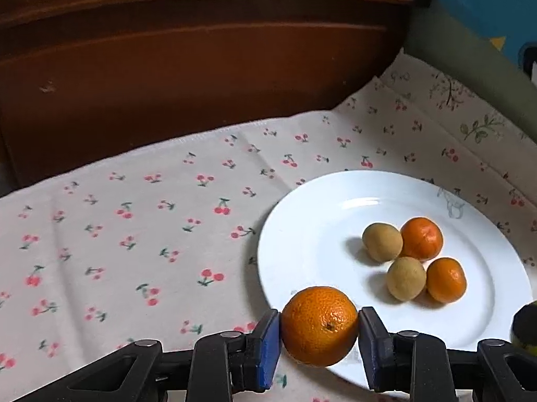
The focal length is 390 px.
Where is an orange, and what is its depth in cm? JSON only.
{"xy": [320, 318], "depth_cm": 13.7}
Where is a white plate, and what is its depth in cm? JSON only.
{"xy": [309, 243], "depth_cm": 27.6}
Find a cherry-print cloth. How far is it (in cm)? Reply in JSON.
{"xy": [112, 253], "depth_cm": 24.2}
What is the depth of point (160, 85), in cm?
33.1
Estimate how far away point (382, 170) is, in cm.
37.1
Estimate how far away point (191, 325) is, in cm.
21.8
